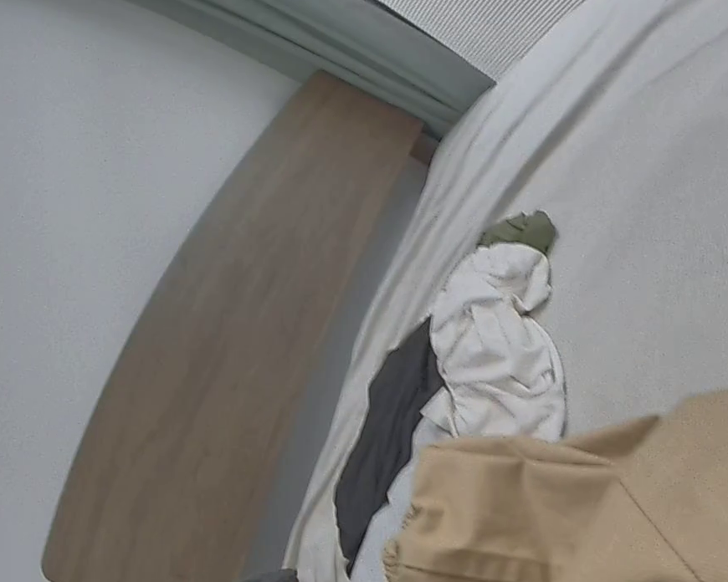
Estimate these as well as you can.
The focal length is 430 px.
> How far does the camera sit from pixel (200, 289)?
Depth: 1.007 m.
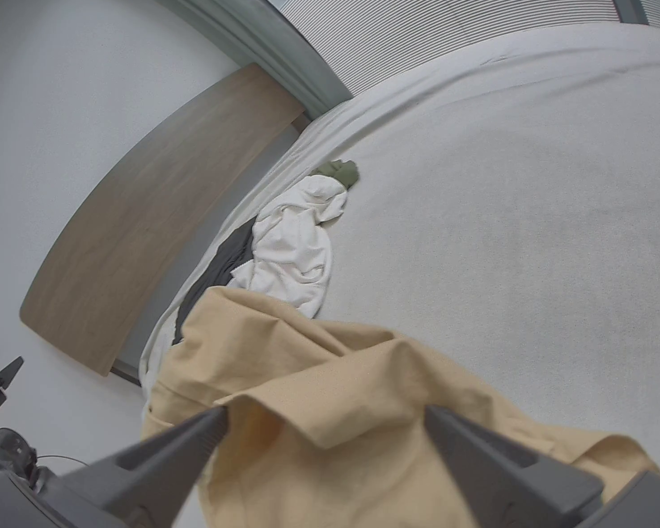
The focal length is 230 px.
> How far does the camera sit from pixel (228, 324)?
Depth: 0.162 m.
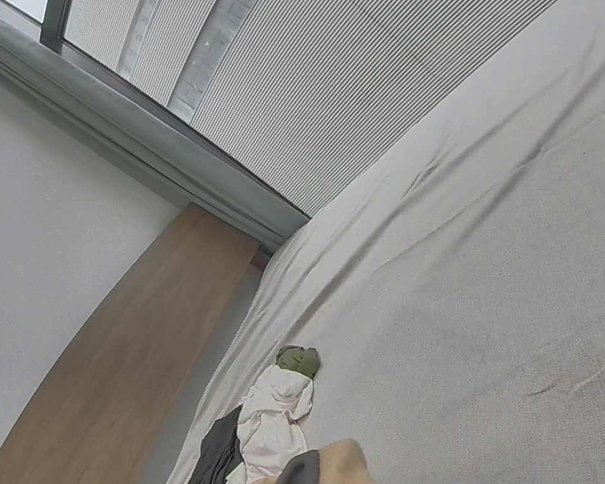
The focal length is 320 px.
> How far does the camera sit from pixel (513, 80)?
Depth: 0.576 m.
